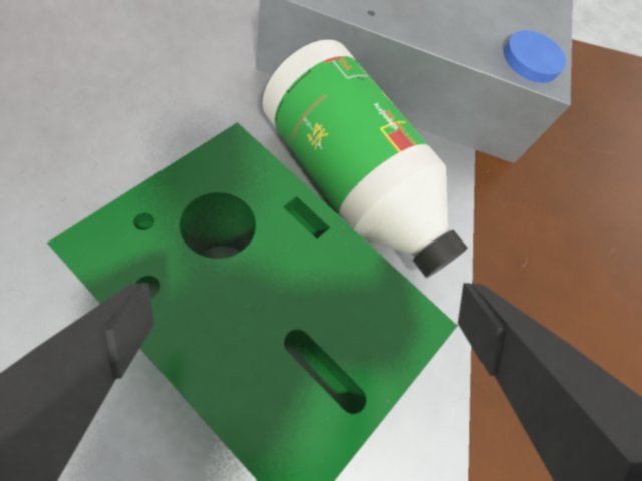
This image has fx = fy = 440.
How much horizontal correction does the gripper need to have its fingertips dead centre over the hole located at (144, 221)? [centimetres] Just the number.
9
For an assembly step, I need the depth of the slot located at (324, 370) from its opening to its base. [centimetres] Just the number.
2
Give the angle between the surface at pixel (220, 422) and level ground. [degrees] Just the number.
0
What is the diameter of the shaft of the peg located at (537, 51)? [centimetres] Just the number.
4
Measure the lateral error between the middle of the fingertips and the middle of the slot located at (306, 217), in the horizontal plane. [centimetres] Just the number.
6
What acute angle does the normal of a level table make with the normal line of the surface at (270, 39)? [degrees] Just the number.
90
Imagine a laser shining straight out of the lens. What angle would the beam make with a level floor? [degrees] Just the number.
62
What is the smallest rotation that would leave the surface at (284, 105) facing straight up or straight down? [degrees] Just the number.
67
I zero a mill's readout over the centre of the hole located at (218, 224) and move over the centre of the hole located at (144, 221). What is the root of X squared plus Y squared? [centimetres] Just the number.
3
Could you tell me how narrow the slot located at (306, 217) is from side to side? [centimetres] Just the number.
1
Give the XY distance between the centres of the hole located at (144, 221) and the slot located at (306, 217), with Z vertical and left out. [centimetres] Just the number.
8
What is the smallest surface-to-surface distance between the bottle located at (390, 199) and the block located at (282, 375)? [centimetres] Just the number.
2
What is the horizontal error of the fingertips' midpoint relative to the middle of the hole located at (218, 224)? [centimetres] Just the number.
7
